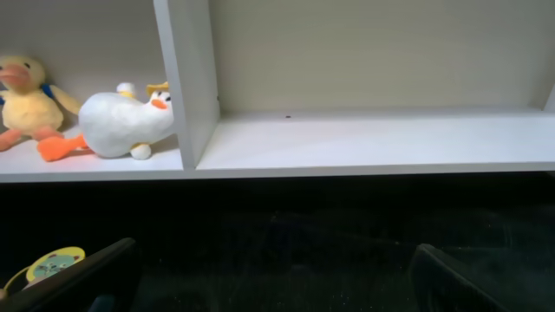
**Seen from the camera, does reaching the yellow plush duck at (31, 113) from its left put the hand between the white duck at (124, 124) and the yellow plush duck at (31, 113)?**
No.

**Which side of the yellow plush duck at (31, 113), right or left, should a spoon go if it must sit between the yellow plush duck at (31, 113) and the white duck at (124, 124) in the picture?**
Right.

